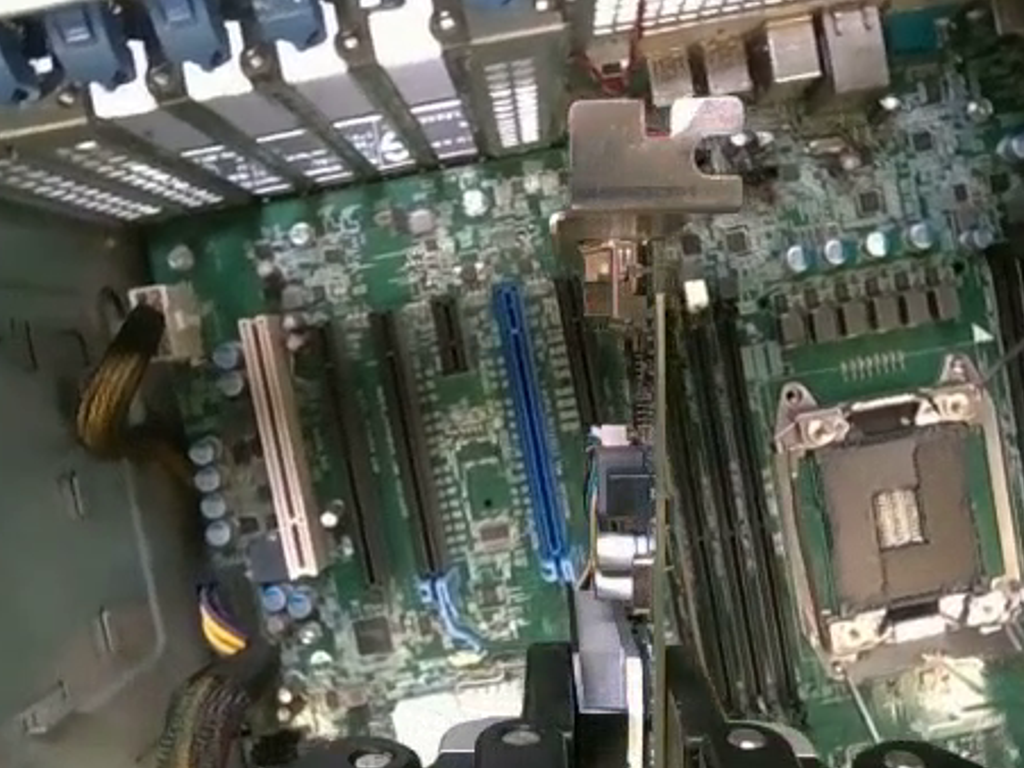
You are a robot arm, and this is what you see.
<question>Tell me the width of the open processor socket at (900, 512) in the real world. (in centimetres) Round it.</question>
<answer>8 centimetres</answer>
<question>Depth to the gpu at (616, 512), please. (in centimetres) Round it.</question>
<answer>15 centimetres</answer>
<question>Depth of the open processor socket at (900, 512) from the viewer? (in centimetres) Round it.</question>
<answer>30 centimetres</answer>
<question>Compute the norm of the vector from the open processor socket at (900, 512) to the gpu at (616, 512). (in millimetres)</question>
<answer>187 millimetres</answer>
